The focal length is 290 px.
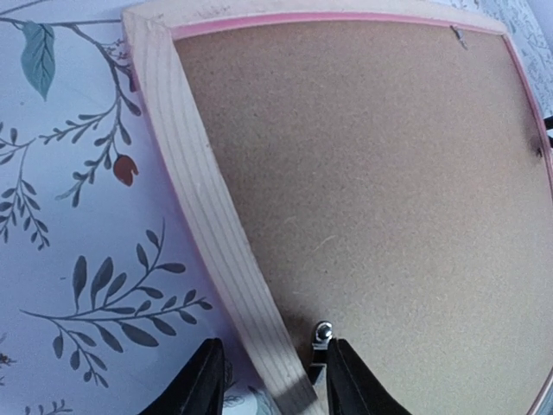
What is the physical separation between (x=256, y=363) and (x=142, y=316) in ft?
0.137

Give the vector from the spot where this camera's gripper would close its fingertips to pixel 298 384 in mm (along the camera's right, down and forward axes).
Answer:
(9, 16, 2)

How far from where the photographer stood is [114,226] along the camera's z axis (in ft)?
0.286

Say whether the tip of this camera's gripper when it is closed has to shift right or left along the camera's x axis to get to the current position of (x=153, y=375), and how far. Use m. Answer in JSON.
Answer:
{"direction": "left", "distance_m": 0.043}

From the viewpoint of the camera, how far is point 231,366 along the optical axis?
9.7 cm

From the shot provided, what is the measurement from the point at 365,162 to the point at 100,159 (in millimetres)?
101

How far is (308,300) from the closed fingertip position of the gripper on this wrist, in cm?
2.3

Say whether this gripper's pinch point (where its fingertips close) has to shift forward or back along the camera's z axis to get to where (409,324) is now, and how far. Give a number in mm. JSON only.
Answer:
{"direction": "forward", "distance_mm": 26}

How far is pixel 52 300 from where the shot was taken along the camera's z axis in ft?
0.250

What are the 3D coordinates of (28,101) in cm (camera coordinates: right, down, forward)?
(-8.9, -3.7, 7.6)

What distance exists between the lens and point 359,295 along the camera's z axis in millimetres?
111

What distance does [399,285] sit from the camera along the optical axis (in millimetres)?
119

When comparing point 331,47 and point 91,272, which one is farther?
point 331,47

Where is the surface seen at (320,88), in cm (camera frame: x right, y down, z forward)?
(1.9, -4.7, 11.3)

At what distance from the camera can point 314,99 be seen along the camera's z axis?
0.111 metres

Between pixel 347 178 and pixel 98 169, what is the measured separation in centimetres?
9.2

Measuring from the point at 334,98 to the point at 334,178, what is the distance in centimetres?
3.4

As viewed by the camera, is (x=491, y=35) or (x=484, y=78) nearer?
(x=484, y=78)

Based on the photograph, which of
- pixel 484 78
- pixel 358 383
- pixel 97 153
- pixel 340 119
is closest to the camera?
pixel 358 383

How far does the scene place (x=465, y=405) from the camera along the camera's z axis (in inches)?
5.43

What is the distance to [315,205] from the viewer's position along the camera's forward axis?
108mm

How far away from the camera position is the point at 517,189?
16.8 cm

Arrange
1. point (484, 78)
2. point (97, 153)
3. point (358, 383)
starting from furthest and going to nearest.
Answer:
point (484, 78), point (97, 153), point (358, 383)

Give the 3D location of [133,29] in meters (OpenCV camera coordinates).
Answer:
(-0.050, -0.062, 0.084)

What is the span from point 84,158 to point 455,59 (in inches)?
8.29

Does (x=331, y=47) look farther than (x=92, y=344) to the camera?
Yes

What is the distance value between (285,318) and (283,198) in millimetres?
43
